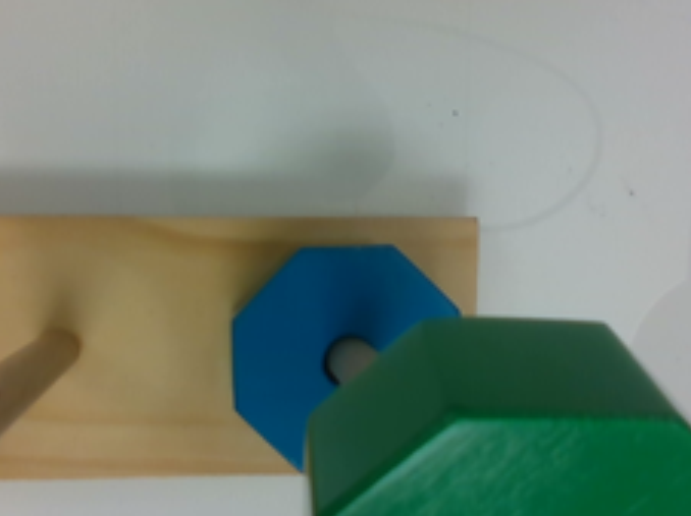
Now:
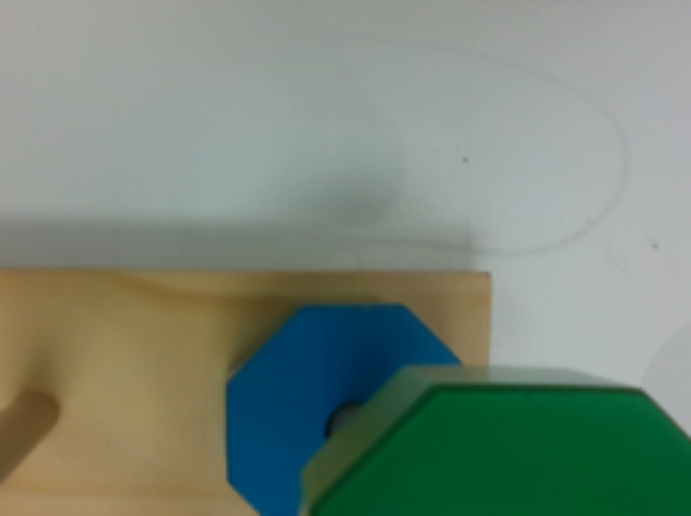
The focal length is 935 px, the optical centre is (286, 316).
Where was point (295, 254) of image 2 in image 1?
[295, 203]
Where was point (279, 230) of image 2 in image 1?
[281, 180]
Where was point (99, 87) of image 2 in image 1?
[112, 46]
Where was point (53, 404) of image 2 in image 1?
[75, 340]
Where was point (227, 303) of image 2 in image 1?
[233, 247]
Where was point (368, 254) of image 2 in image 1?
[363, 203]
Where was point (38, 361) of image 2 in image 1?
[59, 301]
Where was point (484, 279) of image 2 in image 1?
[472, 223]
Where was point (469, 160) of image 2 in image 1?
[457, 114]
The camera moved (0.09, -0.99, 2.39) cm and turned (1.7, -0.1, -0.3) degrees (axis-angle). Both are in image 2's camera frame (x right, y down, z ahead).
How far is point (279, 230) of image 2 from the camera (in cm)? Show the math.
Match in image 1: (281, 180)
Lens distortion: small
Without the rotation = (281, 180) rotated by (-1.7, 0.1, 0.3) degrees = (283, 208)
Parallax in y = 208 - 230 = -22 px
Pixels from centre = 208 - 316 = -108 px
Depth = (focal length * move down - pixels from centre * move ahead) / parallax = (935 * (-0.99) - (-108) * 2.39) / (-22) = (-925.65 - (-258.12)) / (-22) = -667.53 / (-22) = 30.3 cm
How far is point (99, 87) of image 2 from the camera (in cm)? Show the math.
Match in image 1: (112, 46)
Lens distortion: small
Without the rotation = (112, 46) rotated by (-1.7, 0.1, 0.3) degrees = (116, 75)
Parallax in x = 116 - 99 = 17 px
Pixels from centre = 116 - 286 = -170 px
Depth = (focal length * move right - pixels from centre * move ahead) / parallax = (935 * 0.09 - (-170) * 2.39) / 17 = (84.15 - (-406.3)) / 17 = 490.45 / 17 = 28.8 cm
